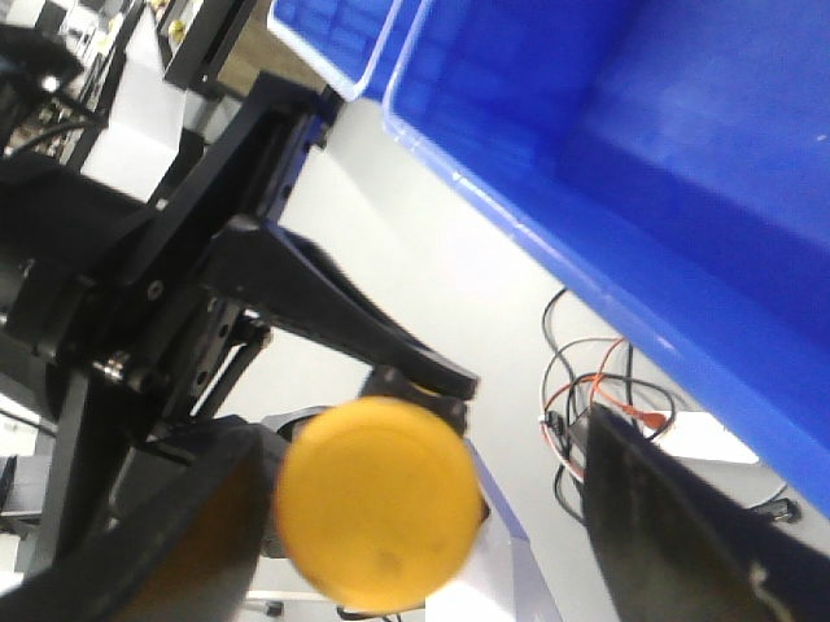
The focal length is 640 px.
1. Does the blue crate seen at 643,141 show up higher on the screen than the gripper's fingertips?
Yes.
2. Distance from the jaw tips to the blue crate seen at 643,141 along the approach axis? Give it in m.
About 0.381 metres.
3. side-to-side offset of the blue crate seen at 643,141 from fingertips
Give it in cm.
It's 16.3 centimetres to the right.
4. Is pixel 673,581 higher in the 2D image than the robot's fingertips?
No.
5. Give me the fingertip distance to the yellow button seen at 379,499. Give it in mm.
Close to 10 millimetres.
